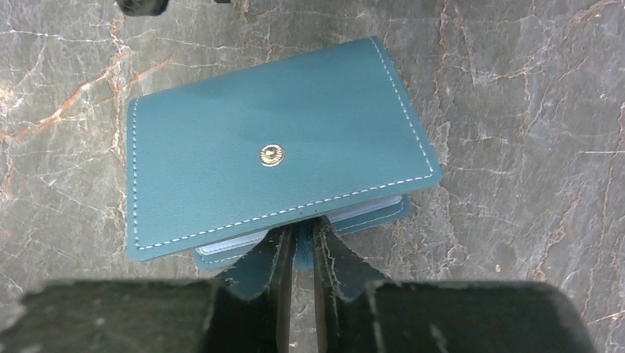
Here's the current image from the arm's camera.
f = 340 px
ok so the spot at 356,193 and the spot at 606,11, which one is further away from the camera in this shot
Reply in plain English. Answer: Of the spot at 356,193 and the spot at 606,11, the one with the larger depth is the spot at 606,11.
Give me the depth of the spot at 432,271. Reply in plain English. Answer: From where the picture was taken, the spot at 432,271 is about 16.9 centimetres away.
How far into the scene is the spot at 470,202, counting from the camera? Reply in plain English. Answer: The spot at 470,202 has a depth from the camera of 16.5 centimetres.
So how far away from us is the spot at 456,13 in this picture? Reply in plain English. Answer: The camera is separated from the spot at 456,13 by 15.4 centimetres.
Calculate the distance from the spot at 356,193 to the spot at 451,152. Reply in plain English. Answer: The distance of the spot at 356,193 from the spot at 451,152 is about 7.7 centimetres.
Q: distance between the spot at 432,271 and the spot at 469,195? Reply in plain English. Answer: The distance of the spot at 432,271 from the spot at 469,195 is about 4.1 centimetres.
